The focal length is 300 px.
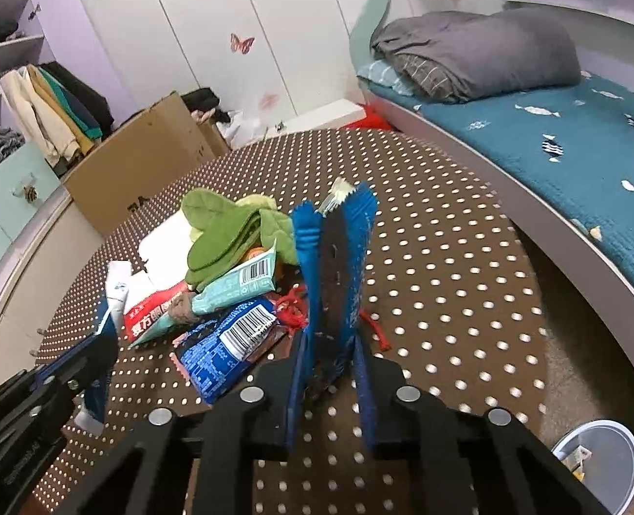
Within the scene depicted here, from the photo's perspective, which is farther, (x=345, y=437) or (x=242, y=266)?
(x=242, y=266)

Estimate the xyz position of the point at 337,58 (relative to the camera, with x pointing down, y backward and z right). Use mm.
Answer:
(-1032, -1312, 95)

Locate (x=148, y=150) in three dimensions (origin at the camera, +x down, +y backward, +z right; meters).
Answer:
(-0.323, -0.767, -0.513)

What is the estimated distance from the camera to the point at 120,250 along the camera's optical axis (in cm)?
35.8

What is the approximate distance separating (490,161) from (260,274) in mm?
758

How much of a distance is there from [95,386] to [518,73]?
4.482 feet

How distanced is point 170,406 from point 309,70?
1.579 metres

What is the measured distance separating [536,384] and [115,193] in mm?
1080

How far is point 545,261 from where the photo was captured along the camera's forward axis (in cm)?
82.9

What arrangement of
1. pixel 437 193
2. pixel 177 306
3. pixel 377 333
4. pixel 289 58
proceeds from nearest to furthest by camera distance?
pixel 377 333
pixel 177 306
pixel 437 193
pixel 289 58

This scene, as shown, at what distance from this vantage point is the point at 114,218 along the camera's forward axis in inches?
34.09

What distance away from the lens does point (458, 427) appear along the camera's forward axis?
6.6cm

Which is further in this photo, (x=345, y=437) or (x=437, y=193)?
(x=437, y=193)

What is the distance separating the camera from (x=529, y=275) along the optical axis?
0.431 ft

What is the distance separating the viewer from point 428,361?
0.126 m

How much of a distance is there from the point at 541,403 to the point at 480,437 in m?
0.061

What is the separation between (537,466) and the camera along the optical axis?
43mm

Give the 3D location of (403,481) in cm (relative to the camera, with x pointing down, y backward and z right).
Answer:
(9.0, -9.3, 3.4)

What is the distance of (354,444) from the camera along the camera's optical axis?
0.112m

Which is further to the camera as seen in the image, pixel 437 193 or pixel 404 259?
pixel 437 193

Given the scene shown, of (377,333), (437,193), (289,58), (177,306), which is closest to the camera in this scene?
(377,333)

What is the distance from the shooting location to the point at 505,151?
0.648 metres

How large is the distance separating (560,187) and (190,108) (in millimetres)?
1331
